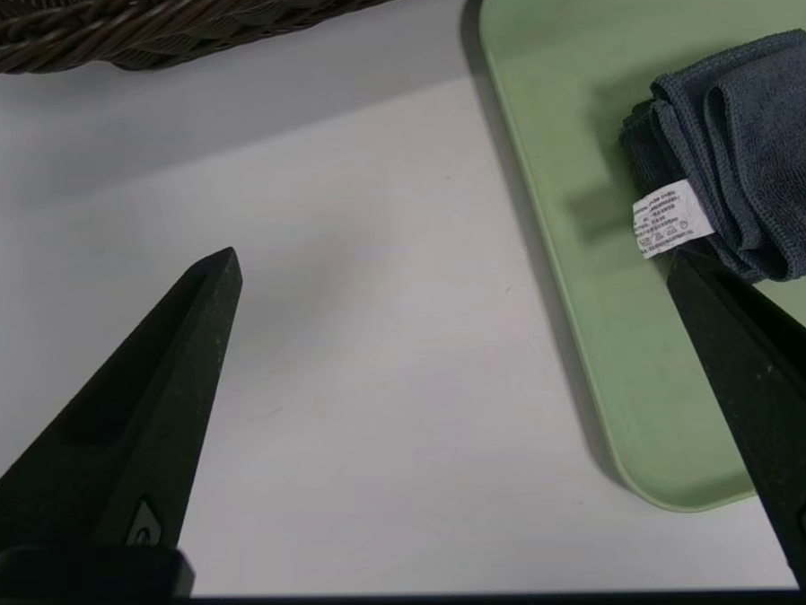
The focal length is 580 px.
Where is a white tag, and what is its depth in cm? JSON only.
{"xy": [673, 222], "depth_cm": 24.0}
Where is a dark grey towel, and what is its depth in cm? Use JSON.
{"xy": [753, 127], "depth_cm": 23.1}
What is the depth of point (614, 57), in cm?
27.9
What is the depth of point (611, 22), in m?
0.28
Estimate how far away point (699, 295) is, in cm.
11.0
